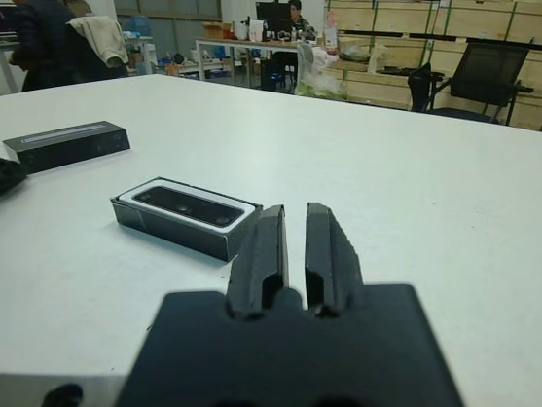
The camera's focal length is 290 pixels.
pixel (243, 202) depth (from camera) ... 0.2 metres
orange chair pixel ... Can't see any orange chair
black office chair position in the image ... (480, 76)
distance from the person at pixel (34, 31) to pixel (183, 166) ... 2.0 metres
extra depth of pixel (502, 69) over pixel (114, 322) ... 1.7 metres
